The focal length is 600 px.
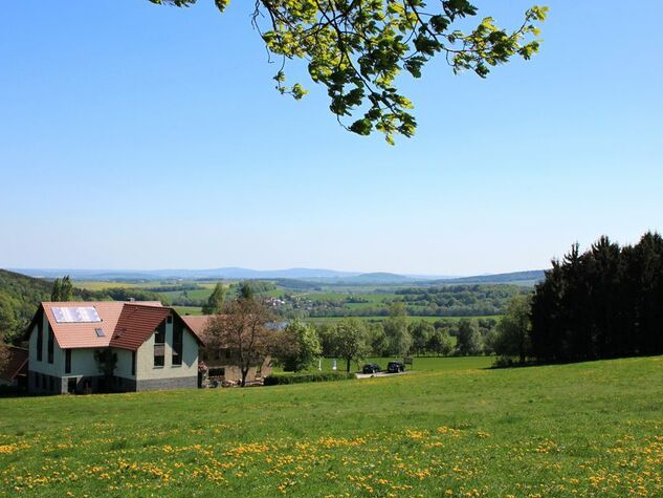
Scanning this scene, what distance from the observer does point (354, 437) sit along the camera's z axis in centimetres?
1721

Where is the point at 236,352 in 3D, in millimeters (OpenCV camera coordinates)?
(-9607, 10431, 60045)

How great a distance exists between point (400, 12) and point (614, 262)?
2493 inches

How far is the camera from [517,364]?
6374cm

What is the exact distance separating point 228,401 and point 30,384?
32735 mm

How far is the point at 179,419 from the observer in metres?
23.5

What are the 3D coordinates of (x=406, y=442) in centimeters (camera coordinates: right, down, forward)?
(204, 526, 1640)

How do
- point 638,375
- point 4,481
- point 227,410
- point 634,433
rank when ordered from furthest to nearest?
point 638,375
point 227,410
point 634,433
point 4,481

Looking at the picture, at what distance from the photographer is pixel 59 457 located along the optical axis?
561 inches

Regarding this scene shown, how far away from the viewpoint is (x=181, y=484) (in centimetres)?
1135

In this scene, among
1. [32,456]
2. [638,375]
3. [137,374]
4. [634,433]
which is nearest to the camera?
[32,456]

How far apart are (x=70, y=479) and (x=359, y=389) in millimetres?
27128

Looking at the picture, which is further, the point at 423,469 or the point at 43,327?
the point at 43,327

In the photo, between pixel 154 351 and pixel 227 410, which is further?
pixel 154 351

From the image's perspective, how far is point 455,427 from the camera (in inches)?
764

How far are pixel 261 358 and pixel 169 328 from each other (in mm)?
9905

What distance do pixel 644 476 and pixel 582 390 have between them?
19.1 meters

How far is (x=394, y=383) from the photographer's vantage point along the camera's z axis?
4156 centimetres

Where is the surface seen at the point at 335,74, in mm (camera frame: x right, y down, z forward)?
(46, -2001, 6878)

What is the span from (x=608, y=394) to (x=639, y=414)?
6624 mm

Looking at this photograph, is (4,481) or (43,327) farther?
(43,327)

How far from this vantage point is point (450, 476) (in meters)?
12.3

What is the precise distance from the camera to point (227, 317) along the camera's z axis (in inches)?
2270
